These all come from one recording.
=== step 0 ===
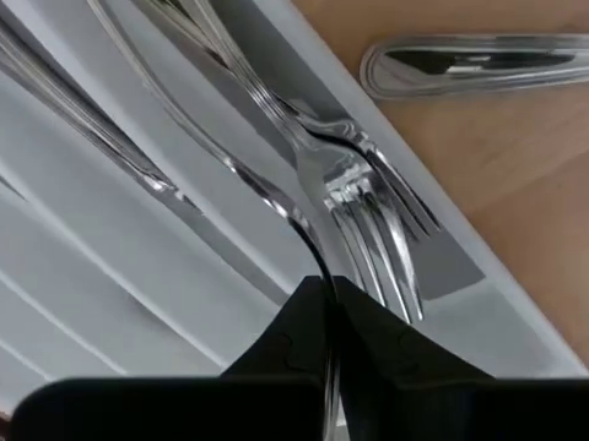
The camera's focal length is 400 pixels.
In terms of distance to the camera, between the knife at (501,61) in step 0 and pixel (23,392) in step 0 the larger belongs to pixel (23,392) in step 0.
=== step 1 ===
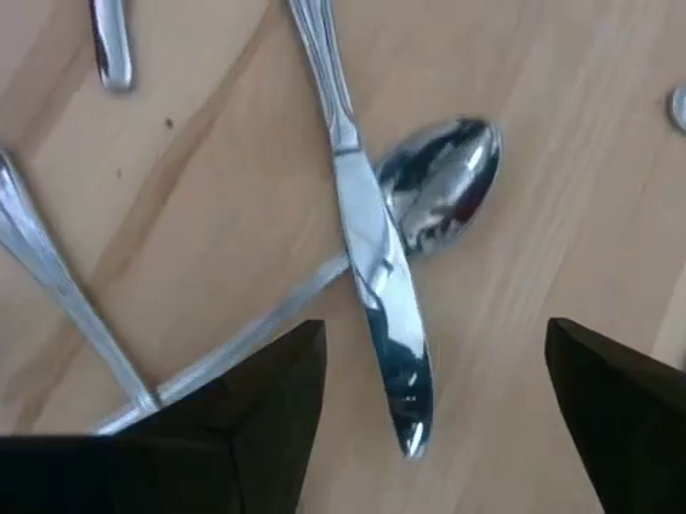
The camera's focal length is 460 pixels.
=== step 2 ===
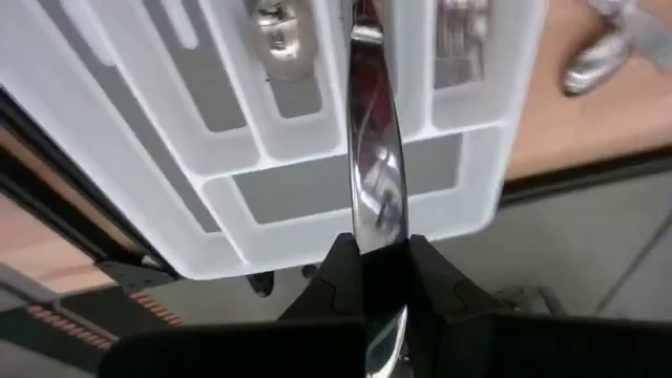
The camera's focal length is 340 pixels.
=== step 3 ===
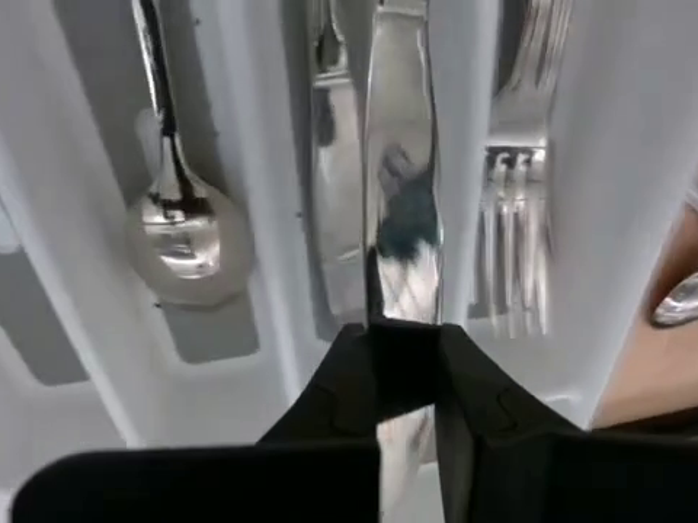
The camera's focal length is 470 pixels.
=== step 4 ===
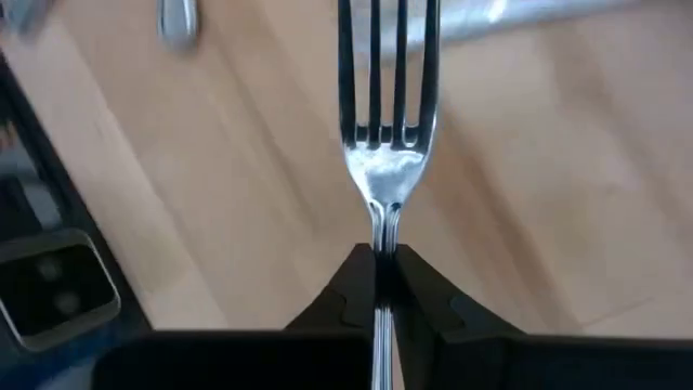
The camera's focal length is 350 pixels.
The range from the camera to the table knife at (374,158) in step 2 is 9.9 cm.
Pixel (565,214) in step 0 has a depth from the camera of 15.1 cm.
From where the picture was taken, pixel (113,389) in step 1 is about 15.6 cm away.
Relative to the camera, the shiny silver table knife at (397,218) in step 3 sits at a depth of 10.3 cm.
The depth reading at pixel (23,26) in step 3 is 11.4 cm.
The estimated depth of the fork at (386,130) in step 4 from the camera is 9.8 cm.
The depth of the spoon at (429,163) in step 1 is 15.2 cm.
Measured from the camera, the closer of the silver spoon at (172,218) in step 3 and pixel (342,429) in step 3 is pixel (342,429) in step 3.
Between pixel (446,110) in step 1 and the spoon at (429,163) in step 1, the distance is 3.4 cm.
